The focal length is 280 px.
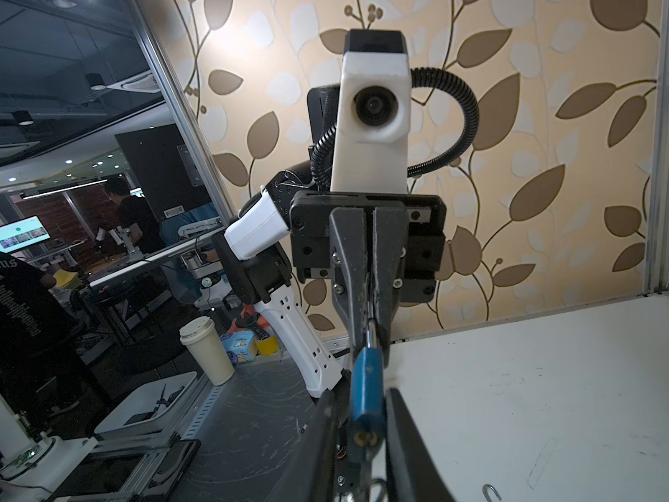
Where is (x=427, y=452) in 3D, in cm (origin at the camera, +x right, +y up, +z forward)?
(2.2, -4.3, 6.4)

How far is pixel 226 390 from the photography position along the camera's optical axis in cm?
86.5

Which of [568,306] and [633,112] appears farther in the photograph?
[568,306]

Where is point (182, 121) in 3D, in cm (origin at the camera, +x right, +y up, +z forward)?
(-36.6, 29.5, 71.7)

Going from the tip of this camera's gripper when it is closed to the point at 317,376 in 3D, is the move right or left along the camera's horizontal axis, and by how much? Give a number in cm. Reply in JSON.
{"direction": "left", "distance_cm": 3.5}

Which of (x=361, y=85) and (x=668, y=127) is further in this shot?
(x=668, y=127)

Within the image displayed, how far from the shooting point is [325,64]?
2.049 ft

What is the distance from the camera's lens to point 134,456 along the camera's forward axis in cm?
77.7

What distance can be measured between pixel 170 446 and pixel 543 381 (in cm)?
87.0

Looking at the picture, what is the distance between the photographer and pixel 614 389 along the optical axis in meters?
0.474

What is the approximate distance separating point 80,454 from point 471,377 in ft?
3.265

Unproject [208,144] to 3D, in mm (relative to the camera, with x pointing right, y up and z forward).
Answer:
(-318, 255, 748)

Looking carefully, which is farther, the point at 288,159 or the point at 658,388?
the point at 288,159

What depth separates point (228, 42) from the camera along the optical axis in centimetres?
64.8

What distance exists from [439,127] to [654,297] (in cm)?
63.7

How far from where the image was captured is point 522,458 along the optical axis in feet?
1.455

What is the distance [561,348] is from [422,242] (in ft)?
2.052

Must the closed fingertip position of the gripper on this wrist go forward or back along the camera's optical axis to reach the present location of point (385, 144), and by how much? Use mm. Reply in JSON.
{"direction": "forward", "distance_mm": 62}

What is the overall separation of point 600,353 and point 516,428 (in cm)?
25.1

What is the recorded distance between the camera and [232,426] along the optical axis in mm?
737

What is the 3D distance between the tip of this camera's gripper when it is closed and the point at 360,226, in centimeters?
8.9

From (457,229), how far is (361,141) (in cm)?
63.4

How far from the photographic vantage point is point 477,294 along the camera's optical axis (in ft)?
2.501

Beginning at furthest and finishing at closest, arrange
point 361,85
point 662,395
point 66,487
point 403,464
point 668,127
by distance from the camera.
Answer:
1. point 66,487
2. point 668,127
3. point 662,395
4. point 361,85
5. point 403,464

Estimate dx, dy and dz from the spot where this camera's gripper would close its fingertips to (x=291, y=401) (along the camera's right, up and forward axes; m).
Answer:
(-0.112, -0.307, 0.639)

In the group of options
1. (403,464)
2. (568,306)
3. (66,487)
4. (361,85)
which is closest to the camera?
(403,464)

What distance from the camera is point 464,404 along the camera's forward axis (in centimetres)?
56.0
